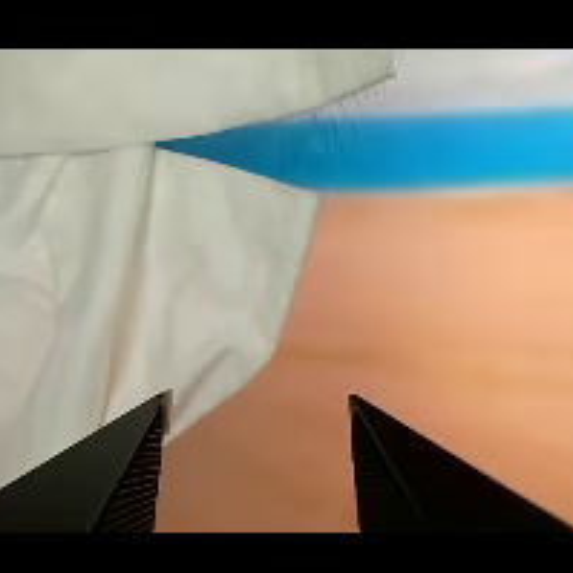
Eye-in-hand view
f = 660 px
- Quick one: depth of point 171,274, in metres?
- Maybe 0.308 metres.
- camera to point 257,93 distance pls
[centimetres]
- 28.8 centimetres from the camera.
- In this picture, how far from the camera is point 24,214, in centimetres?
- Close to 34.1 centimetres.
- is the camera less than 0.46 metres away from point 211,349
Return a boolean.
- True
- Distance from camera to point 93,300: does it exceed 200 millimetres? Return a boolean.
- True
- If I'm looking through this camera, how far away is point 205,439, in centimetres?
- Point 205,439 sits about 31.3 centimetres away.
